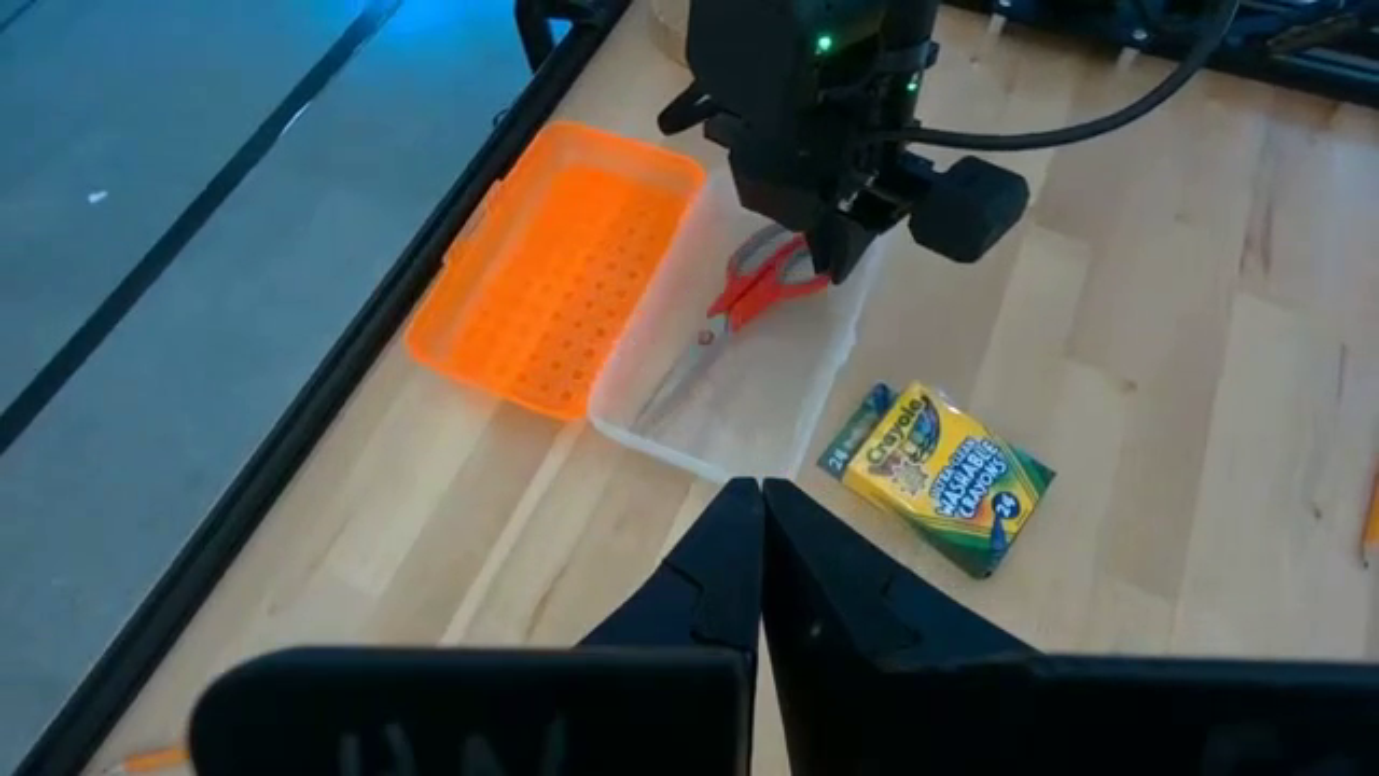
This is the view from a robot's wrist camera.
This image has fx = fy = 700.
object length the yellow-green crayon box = 11.8 cm
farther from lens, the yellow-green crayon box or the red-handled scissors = the red-handled scissors
